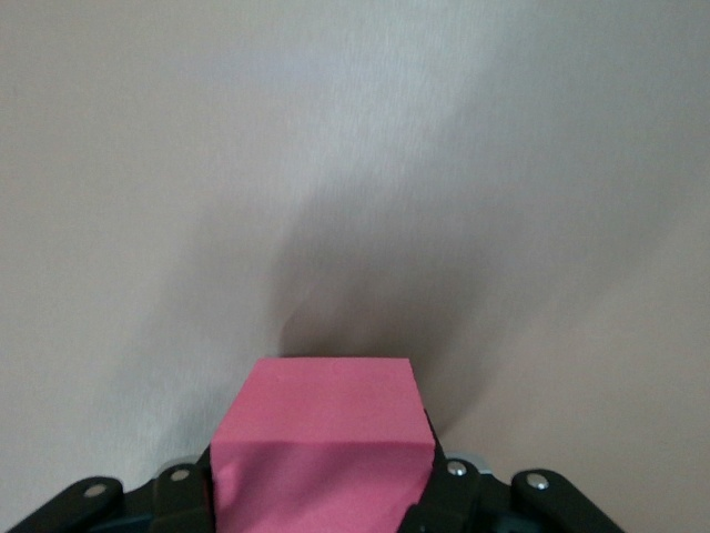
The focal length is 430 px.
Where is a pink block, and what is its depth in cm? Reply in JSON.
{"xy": [322, 444], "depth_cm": 11.1}
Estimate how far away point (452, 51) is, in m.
0.163
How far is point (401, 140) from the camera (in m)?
0.167
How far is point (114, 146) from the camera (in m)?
0.167
